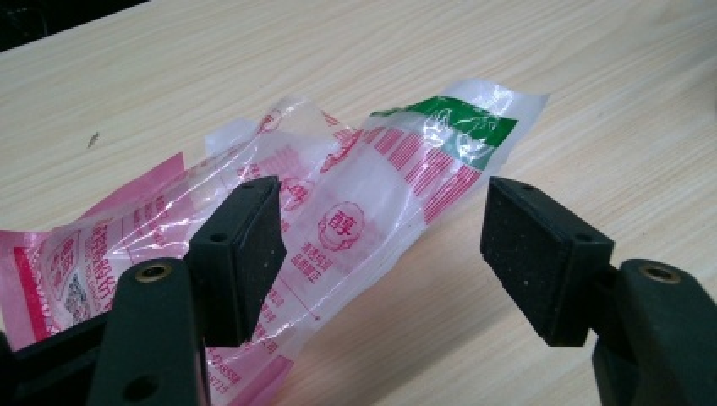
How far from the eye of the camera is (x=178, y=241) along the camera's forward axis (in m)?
0.135

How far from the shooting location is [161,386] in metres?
0.048

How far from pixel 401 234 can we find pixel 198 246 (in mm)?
62

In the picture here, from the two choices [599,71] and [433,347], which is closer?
[433,347]

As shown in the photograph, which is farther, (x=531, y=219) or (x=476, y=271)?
(x=476, y=271)

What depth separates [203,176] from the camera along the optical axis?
0.501 ft

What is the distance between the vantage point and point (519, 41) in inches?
10.42

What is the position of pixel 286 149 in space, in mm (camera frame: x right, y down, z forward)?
(-31, -23, 162)

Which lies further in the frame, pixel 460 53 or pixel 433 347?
pixel 460 53

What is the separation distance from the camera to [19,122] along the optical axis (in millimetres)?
288

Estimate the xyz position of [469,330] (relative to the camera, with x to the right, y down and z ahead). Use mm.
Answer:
(47, 53, 151)

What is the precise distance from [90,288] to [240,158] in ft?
0.243

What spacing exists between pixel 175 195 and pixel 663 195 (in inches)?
8.84

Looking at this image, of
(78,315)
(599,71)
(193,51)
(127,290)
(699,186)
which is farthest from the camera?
(193,51)

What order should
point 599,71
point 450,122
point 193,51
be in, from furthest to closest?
point 193,51, point 599,71, point 450,122

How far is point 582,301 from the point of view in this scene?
0.243ft

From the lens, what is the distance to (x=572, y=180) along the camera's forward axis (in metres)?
0.188

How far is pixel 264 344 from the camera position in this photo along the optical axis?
109 mm

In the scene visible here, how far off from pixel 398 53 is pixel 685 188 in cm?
19.3

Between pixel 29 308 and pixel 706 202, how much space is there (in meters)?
0.315

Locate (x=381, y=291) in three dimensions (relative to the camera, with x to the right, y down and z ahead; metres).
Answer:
(0.011, 0.041, 0.166)

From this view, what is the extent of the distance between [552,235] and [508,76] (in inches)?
7.90

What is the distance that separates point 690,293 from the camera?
0.202 ft
